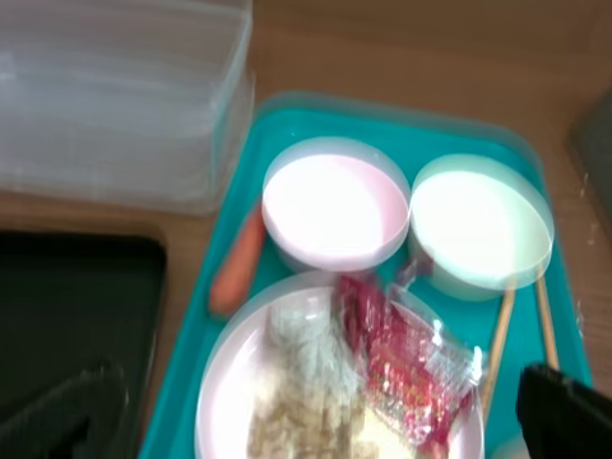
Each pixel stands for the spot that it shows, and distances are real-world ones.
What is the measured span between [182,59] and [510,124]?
1.274 ft

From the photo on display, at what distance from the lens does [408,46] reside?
58.2cm

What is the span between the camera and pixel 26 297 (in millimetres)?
315

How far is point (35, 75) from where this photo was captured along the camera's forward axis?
18.11 inches

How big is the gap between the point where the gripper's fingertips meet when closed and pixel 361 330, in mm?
200

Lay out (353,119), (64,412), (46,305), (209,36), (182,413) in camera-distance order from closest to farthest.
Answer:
(64,412) → (182,413) → (46,305) → (209,36) → (353,119)

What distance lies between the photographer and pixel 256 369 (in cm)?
29.3

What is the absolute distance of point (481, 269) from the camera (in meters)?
0.305

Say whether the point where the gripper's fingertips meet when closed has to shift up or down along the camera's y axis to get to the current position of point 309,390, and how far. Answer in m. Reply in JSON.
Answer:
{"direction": "down", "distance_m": 0.075}

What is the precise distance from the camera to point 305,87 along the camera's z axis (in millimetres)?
502

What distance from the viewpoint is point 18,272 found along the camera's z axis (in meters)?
0.327

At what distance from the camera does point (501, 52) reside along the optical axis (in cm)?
58.0

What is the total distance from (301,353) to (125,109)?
12.73 inches

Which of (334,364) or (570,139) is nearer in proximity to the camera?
(334,364)

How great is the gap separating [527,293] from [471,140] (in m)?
0.180

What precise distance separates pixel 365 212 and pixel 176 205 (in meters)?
0.167

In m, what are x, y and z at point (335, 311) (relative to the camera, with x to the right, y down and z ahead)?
(0.022, 0.060, 0.302)

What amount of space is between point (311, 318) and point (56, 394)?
9.62 inches

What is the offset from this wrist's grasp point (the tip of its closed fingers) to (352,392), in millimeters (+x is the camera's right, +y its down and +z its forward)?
(28, 75, 180)

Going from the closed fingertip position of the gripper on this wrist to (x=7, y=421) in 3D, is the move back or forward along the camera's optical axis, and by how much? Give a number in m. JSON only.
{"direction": "back", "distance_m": 0.031}

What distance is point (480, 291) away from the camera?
31.8 centimetres

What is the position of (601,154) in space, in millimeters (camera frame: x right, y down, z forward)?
(315, -80, 426)

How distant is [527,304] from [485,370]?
0.078 metres

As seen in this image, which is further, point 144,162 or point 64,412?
point 144,162

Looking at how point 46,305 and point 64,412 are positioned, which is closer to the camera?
point 64,412

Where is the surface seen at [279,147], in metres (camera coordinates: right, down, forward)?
(-0.027, -0.085, 0.431)

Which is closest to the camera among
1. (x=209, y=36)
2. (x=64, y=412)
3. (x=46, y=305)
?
(x=64, y=412)
